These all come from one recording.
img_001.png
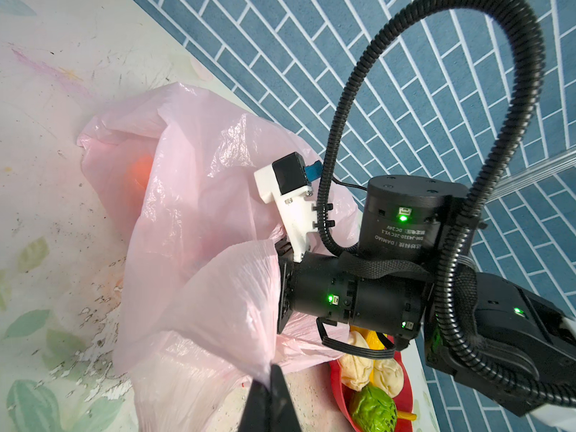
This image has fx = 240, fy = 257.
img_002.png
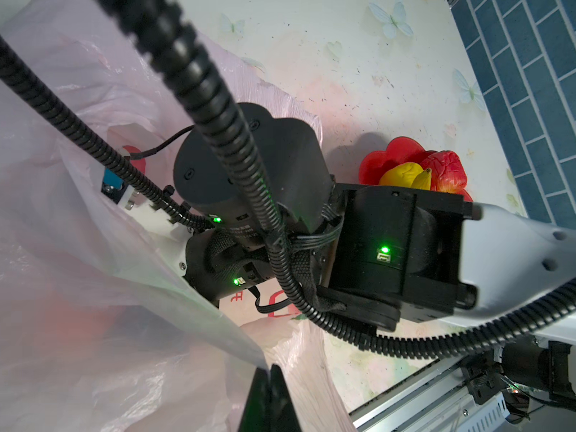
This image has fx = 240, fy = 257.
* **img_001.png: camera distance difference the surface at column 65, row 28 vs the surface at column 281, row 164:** 9.3 cm
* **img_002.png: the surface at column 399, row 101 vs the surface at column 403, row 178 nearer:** the surface at column 403, row 178
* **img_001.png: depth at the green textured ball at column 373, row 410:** 35.8 cm
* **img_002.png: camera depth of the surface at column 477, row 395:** 42.9 cm
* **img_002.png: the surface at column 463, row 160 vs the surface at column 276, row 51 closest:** the surface at column 276, row 51
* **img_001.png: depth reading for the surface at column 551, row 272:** 69.1 cm
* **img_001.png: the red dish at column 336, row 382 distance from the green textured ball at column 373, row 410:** 6.7 cm
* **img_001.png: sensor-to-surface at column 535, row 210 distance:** 77.9 cm
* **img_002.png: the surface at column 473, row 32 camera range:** 72.8 cm
